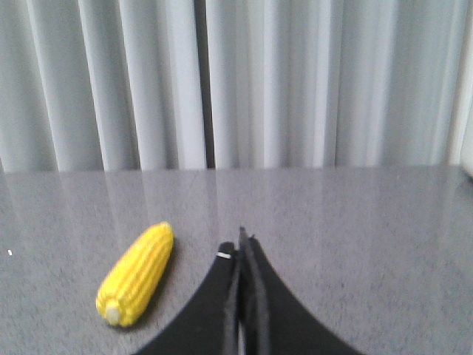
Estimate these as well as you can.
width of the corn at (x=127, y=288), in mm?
50

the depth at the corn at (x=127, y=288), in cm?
36

